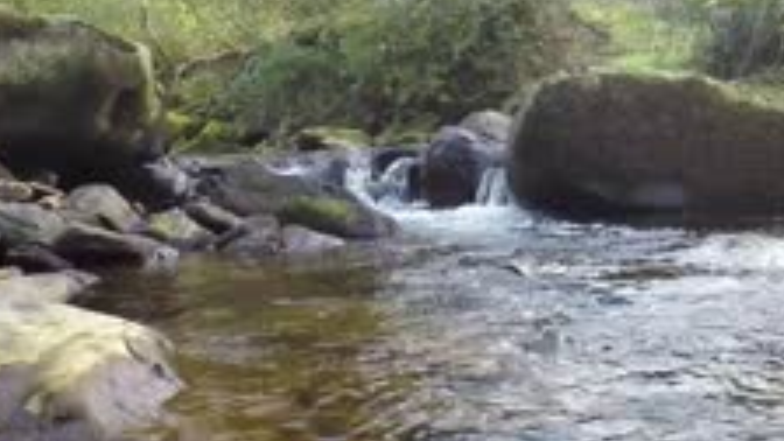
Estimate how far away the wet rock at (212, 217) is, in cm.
626.6
